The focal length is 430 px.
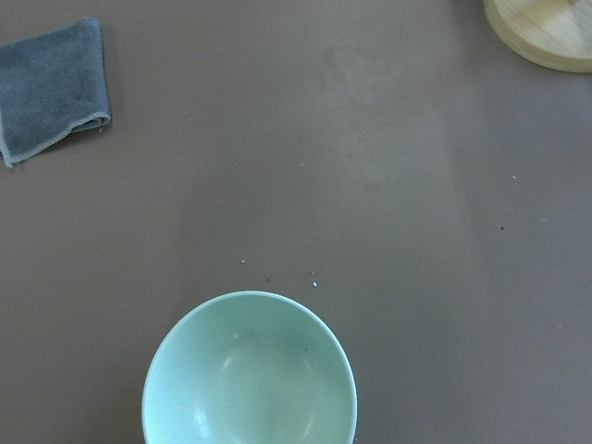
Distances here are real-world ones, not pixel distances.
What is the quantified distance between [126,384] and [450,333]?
0.809 ft

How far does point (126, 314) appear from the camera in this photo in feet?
1.131

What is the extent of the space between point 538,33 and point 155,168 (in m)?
0.346

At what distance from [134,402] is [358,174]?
0.819ft

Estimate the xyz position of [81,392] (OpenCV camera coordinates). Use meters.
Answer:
(-0.167, 0.134, 0.331)

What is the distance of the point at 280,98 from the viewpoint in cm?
38.4

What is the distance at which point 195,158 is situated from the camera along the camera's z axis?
0.377 m

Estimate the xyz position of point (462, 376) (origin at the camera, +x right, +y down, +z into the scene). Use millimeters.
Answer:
(116, 109, 299)

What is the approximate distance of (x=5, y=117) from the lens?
40.9cm

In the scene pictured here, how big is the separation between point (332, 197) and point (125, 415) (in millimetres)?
232

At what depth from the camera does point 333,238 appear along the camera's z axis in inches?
13.40

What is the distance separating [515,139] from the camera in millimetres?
344

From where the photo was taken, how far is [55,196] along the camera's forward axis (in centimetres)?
38.5

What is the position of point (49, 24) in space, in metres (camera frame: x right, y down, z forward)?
(-0.259, -0.205, 0.446)

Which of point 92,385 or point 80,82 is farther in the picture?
point 80,82

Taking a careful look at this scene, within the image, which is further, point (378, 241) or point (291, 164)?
point (291, 164)

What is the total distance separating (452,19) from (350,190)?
18.6 centimetres

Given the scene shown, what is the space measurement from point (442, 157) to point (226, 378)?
24.1cm

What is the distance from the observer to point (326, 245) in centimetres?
33.9

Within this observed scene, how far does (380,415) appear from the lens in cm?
30.0

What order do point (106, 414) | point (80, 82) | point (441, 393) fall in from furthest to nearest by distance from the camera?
point (80, 82) → point (106, 414) → point (441, 393)

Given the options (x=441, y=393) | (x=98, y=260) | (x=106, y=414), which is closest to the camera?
(x=441, y=393)
